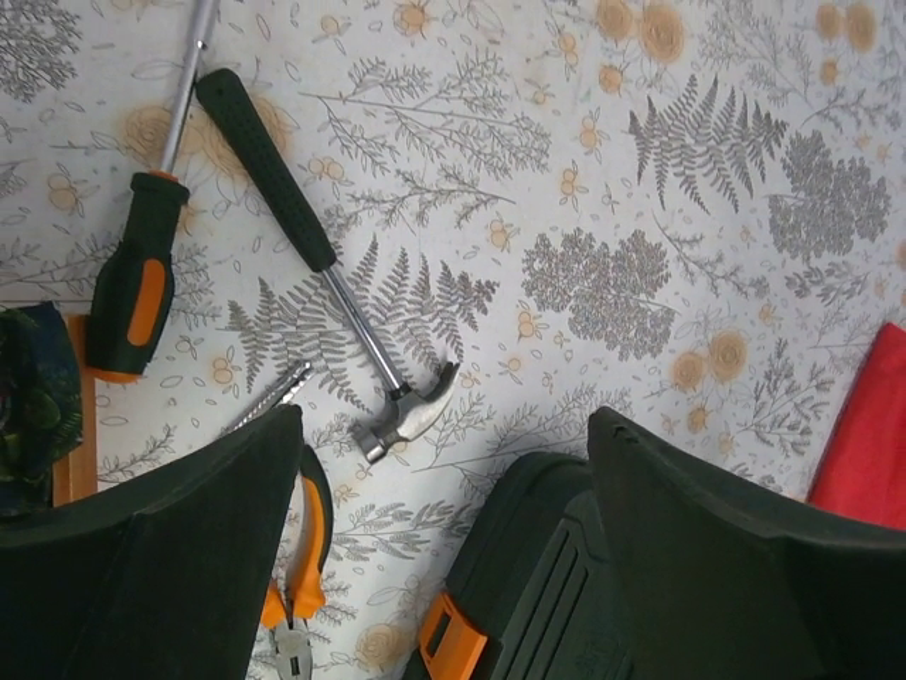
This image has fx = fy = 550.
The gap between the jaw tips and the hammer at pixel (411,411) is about 16.3 cm.
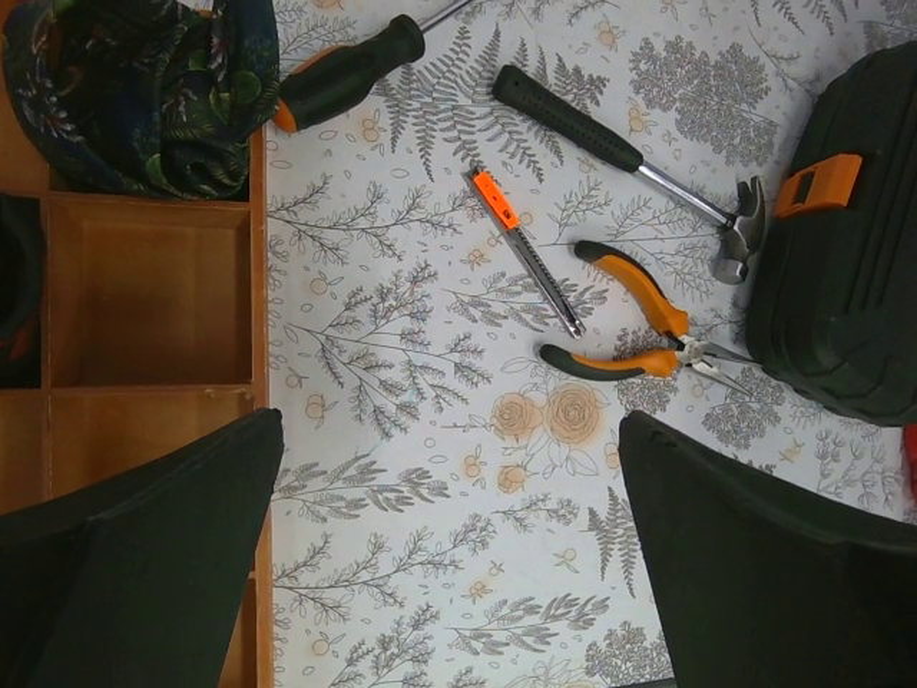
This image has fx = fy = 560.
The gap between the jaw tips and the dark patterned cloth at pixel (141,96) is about 18.8 cm.
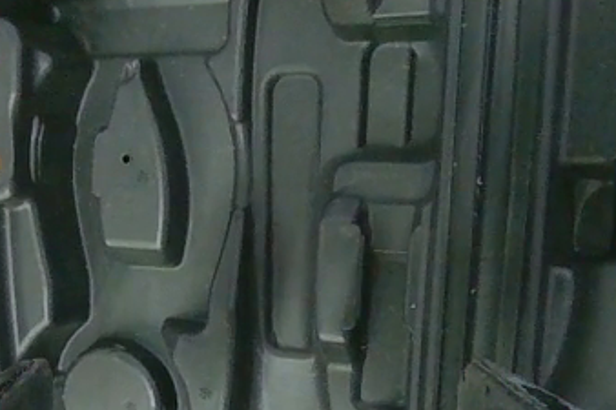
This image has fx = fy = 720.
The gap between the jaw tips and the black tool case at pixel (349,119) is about 8.4 cm.
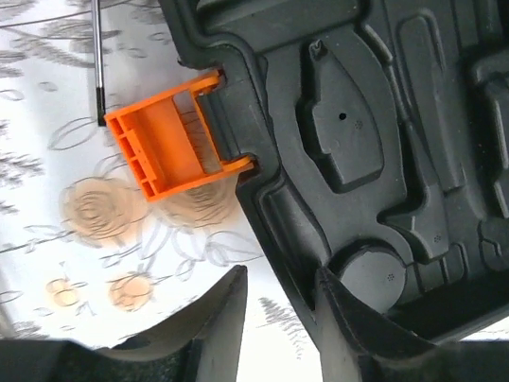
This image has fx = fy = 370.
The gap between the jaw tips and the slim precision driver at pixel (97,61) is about 10.6 cm.
